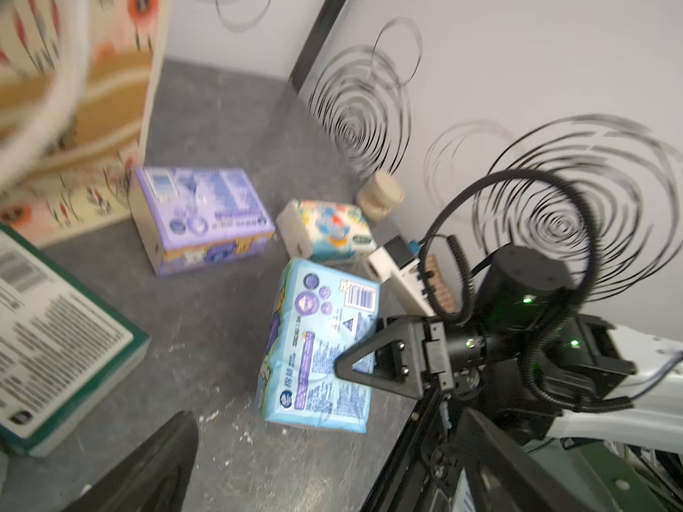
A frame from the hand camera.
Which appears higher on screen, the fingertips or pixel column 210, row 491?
the fingertips
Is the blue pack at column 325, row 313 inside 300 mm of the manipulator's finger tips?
yes
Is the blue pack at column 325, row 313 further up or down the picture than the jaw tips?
up
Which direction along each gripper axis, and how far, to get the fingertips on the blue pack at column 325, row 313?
left 4 mm / down 76 mm / forward 156 mm
